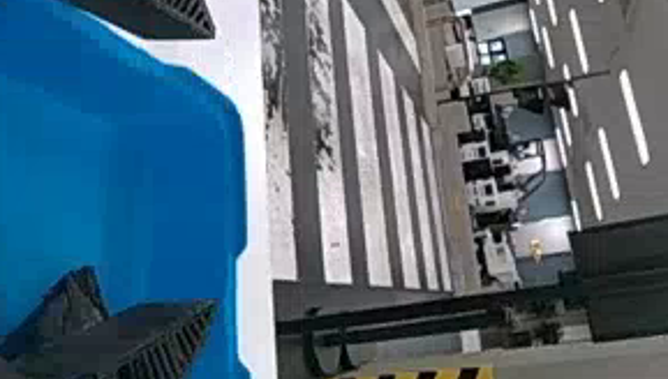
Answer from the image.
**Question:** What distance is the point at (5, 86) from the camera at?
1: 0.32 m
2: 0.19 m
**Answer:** 1

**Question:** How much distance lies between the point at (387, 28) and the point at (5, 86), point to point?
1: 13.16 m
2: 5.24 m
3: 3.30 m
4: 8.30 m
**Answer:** 2

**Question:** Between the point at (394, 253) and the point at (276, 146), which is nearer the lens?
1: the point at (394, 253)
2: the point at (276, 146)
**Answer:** 2

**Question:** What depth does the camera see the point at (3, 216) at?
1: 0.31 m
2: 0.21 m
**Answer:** 1

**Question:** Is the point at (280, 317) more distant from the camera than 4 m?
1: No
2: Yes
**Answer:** 1

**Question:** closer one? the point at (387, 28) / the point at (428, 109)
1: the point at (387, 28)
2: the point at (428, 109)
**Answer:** 1

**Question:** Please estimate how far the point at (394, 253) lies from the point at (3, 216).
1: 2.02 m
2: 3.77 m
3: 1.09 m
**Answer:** 2

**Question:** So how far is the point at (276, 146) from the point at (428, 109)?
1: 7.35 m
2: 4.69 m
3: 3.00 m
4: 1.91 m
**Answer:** 2

